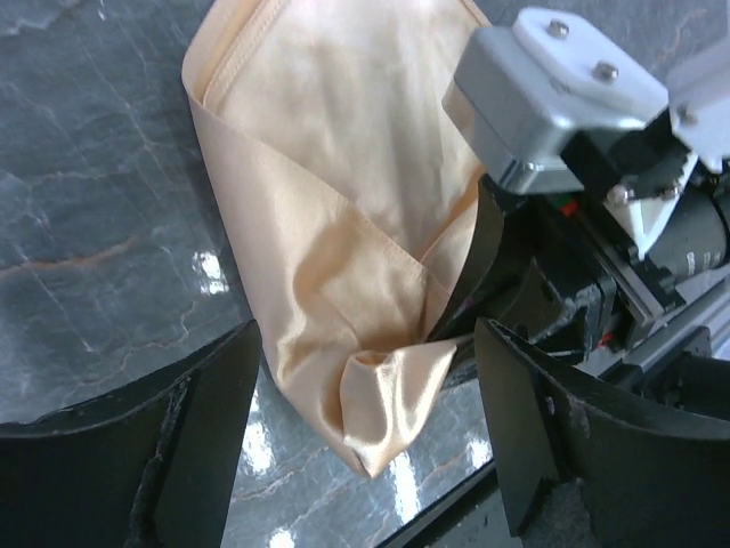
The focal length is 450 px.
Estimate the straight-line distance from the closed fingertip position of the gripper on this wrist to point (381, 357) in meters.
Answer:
0.061

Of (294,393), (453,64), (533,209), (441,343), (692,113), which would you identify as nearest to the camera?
(692,113)

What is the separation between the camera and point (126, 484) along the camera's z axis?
65mm

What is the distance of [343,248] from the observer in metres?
0.203

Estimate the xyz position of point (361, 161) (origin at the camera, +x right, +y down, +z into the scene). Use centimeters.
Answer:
(-0.5, -5.8, 22.8)

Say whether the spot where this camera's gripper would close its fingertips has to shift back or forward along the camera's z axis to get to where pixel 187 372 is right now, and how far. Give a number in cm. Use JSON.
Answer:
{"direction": "back", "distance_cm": 5.1}

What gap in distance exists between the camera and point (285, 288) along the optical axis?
179 mm

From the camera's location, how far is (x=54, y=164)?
15.0 centimetres

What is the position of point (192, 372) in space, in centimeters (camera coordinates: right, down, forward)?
(-4.0, 2.1, 9.8)

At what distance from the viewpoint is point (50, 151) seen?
149mm

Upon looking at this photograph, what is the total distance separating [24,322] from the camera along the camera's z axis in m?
0.147

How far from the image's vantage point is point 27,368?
147 mm

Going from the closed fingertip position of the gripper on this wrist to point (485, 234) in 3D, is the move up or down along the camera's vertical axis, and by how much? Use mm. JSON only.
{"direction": "up", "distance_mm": 36}

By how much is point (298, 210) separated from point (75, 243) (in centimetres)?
7.9

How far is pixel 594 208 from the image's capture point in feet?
0.486

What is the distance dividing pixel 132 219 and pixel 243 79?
75 millimetres

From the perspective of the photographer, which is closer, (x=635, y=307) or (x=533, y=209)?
(x=635, y=307)

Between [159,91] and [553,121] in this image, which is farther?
[159,91]

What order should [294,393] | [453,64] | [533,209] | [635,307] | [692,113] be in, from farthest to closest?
[453,64], [294,393], [533,209], [635,307], [692,113]

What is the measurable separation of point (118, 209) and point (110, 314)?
0.038 metres

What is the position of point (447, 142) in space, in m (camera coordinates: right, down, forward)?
(0.045, -0.079, 0.265)

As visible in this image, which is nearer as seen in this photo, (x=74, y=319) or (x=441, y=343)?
(x=74, y=319)

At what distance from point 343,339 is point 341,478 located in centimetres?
7.6

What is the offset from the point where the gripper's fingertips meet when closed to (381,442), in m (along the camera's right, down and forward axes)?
(0.006, 0.049, 0.031)

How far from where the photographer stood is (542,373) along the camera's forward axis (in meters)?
0.096

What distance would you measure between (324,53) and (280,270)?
0.111 meters

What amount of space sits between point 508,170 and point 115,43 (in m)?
0.148
